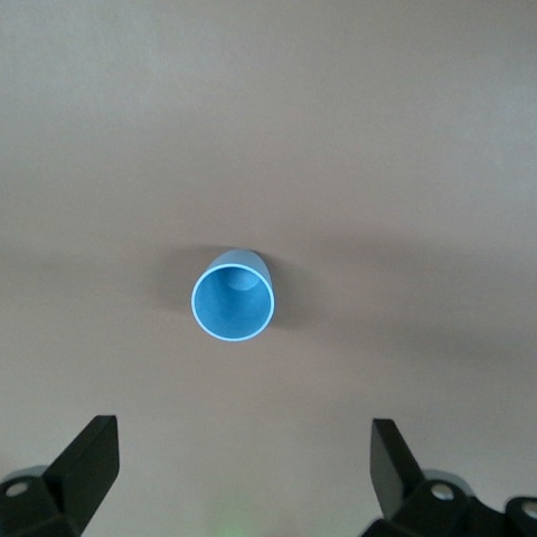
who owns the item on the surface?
Can't tell who owns it from a photo.
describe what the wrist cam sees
A blue cup sits on a plain greyish-beige surface, with two black gripper fingers showing at the bottom corners.
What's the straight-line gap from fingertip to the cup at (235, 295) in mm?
343 mm.
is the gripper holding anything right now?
No, there's nothing between the gripper fingers.
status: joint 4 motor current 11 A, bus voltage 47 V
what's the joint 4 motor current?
Joint 4 motor current is 11 A.
